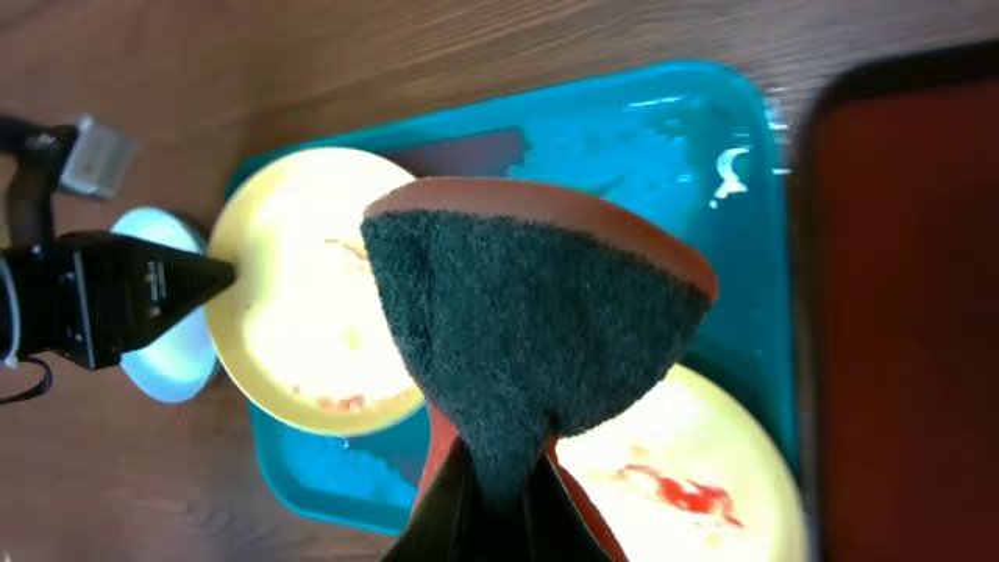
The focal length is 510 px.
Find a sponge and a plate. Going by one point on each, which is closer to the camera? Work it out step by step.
Sponge: pixel (550, 297), depth ≈ 7.5 cm
Plate: pixel (309, 358), depth ≈ 35.9 cm
Depths: 7.5 < 35.9
Answer: sponge
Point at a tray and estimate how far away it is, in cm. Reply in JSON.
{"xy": [650, 138], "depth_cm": 28.5}
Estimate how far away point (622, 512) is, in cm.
29.8
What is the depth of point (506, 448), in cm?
8.0
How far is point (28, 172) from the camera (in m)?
0.259
